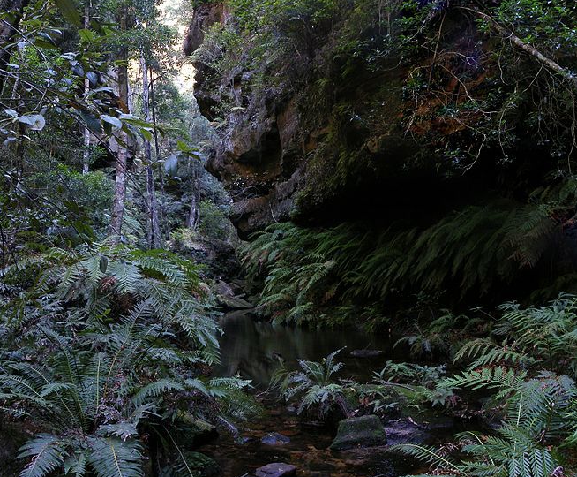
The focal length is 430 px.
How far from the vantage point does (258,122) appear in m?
12.4

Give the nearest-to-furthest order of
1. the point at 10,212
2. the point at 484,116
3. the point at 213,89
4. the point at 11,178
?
the point at 11,178
the point at 10,212
the point at 484,116
the point at 213,89

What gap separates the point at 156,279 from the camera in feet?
10.5

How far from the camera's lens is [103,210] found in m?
10.9

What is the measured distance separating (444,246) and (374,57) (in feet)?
10.4

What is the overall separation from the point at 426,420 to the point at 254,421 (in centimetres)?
157

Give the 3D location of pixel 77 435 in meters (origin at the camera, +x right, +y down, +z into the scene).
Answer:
(-1.03, 0.96, 2.06)

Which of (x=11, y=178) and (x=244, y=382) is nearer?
(x=11, y=178)

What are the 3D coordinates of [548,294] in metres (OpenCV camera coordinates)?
(3.22, 0.70, 5.29)

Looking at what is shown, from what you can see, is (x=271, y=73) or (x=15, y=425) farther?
(x=271, y=73)

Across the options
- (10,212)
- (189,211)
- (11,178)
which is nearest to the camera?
(11,178)

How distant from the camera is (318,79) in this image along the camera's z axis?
879cm

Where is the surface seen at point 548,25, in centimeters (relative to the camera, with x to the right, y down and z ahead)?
(273, -224, 451)

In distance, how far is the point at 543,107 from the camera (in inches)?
198

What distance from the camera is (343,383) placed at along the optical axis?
182 inches

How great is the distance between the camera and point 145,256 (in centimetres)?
285

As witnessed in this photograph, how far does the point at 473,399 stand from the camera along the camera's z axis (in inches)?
158

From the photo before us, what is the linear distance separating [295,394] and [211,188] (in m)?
22.2

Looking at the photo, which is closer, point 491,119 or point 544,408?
point 544,408

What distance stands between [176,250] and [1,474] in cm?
1595

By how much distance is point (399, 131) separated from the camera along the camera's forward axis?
22.8 feet

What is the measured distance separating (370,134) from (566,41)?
3418mm

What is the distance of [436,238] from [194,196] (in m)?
19.7
